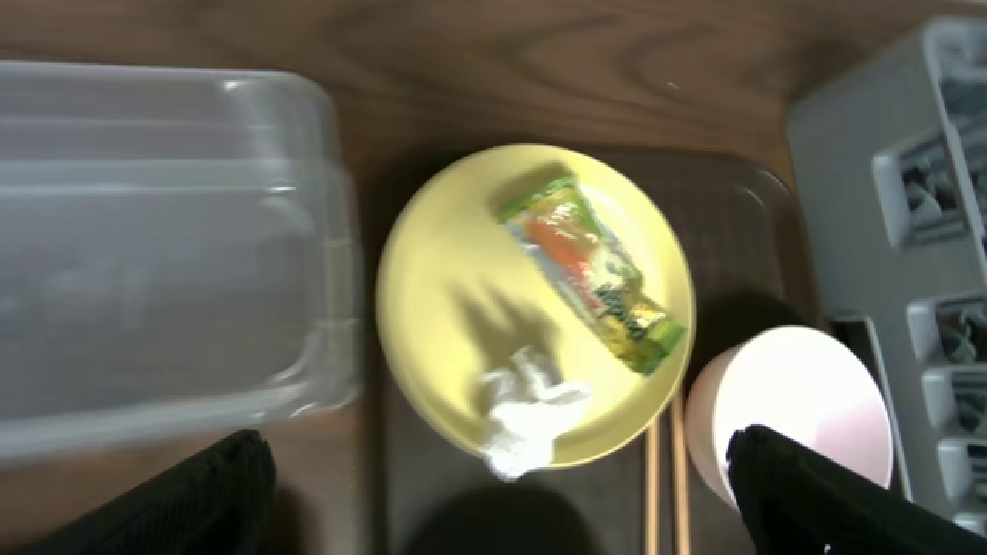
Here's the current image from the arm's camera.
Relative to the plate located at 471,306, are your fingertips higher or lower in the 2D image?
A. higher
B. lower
B
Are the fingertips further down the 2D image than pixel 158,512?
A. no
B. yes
A
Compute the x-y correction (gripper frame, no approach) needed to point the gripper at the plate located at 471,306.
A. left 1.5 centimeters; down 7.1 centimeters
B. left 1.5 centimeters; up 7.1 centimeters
A
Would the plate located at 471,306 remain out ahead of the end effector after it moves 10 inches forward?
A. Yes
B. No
B
